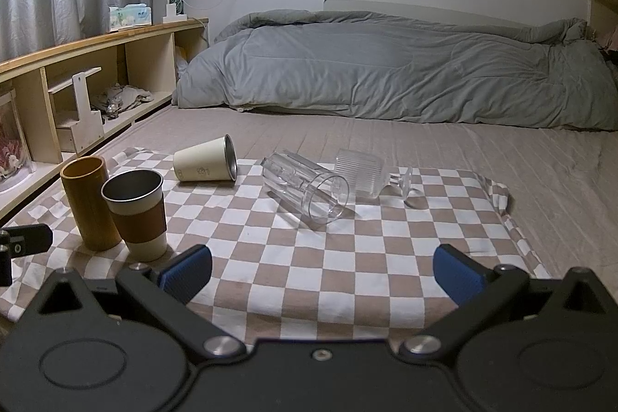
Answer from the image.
Which direction, left or right, is a sideways-moving arm going if it passes over the cream cup near (205, 160) before the brown cylinder cup near (88, 206)?
left
Explaining to a person looking back at the camera: is the cream cup near (205, 160) on their left or right relative to the brown cylinder cup near (88, 206)?
left
